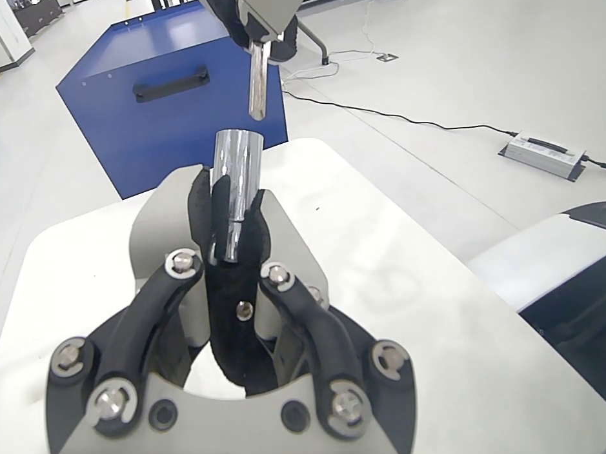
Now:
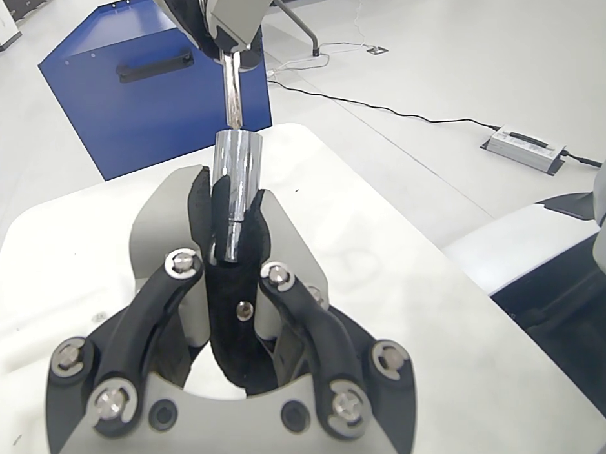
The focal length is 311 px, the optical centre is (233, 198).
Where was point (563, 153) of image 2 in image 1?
[584, 158]
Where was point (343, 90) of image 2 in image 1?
[354, 98]
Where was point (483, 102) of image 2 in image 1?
[498, 108]
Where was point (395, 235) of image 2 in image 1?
[423, 255]
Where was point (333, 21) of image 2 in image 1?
[341, 29]
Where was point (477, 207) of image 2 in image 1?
[498, 216]
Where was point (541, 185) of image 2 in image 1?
[563, 192]
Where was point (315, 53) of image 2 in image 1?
[325, 62]
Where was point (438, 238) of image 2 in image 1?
[459, 250]
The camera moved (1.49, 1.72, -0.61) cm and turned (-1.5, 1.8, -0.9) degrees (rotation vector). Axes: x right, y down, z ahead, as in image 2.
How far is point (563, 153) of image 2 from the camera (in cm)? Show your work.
In image 1: (584, 158)
Lens distortion: too large to triangulate
Estimated depth ~ 117.5 cm
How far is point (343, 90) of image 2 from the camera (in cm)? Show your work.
In image 1: (354, 98)
Lens distortion: small
Without the rotation = (354, 98) rotated by (1.5, -1.8, 0.9) degrees = (345, 92)
Parallax in x = 345 - 343 = 2 px, too small to triangulate
Estimated depth ~ 200.3 cm
